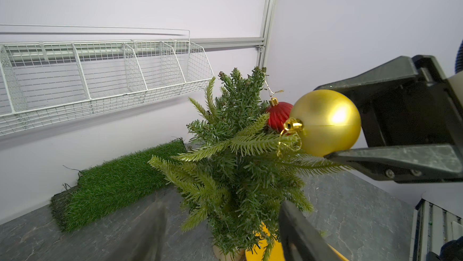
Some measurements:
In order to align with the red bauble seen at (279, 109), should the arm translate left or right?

right

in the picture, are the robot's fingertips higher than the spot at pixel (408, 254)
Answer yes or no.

yes

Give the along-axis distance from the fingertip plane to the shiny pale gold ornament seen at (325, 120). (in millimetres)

54 millimetres

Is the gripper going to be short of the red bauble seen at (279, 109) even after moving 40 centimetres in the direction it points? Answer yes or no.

no

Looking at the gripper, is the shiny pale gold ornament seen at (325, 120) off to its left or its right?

right

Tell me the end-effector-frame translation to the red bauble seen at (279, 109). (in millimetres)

84 millimetres right, 23 millimetres down, 162 millimetres forward

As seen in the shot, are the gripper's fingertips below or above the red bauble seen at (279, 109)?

below

